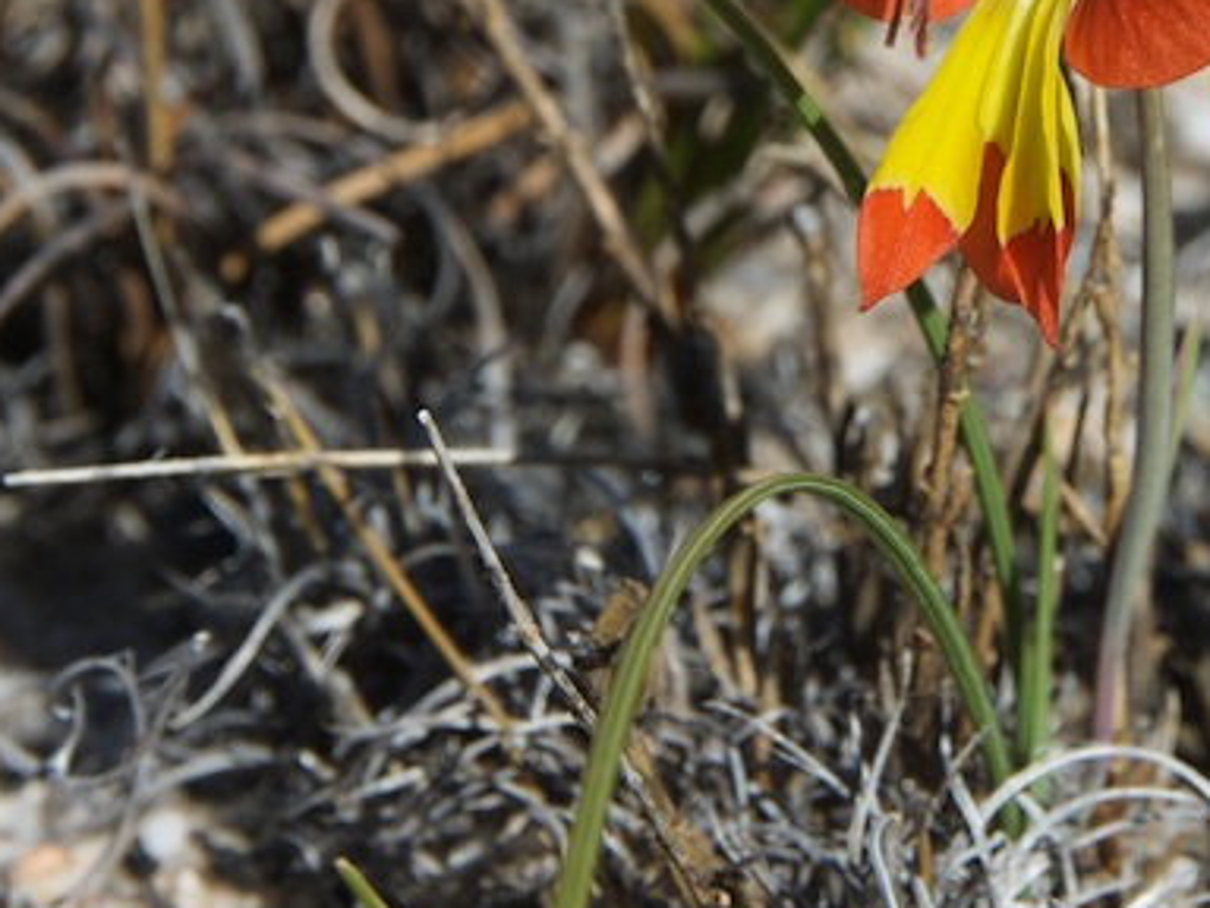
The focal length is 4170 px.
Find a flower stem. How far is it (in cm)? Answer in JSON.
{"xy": [1151, 427], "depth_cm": 25.3}
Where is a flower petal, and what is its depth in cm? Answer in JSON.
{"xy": [991, 137], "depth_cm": 23.8}
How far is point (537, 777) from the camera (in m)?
0.28
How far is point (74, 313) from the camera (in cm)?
31.7
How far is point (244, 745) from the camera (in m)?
0.29
